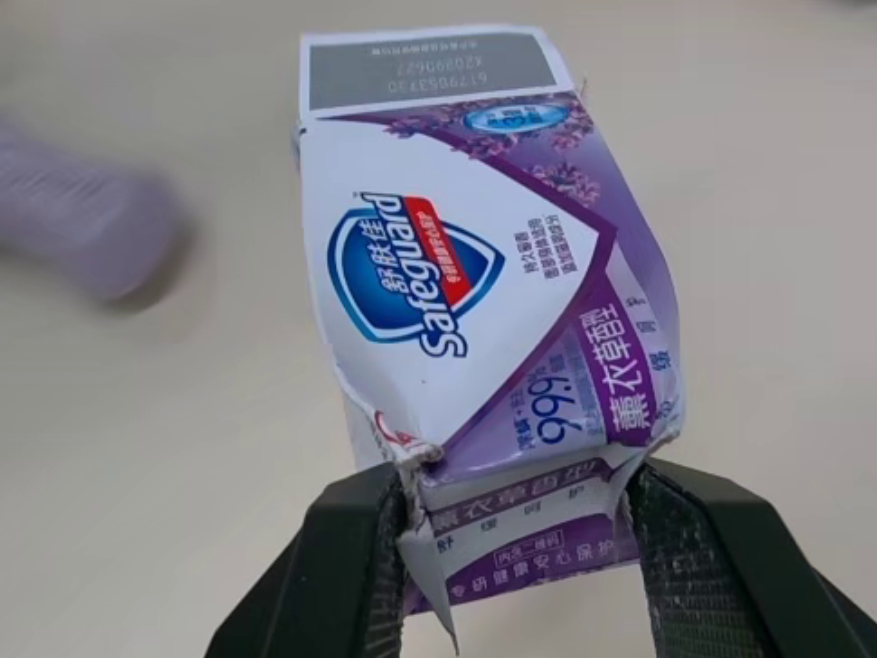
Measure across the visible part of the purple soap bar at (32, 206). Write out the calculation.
True size ≈ 3.3 cm
Edges: (16, 250), (55, 149)
Size in pixels = √((55 − 16)² + (250 − 149)²) = 108 px
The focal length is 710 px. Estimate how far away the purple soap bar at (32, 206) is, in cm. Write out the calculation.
Depth = focal length × true size ÷ size in pixels = 710 × 3.3 ÷ 108 = 21.7 cm
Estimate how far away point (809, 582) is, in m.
0.067
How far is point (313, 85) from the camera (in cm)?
14.0
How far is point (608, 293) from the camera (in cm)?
10.3
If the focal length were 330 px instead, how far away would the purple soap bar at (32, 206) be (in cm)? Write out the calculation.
Depth = focal length × true size ÷ size in pixels = 330 × 3.3 ÷ 108 = 10.1 cm
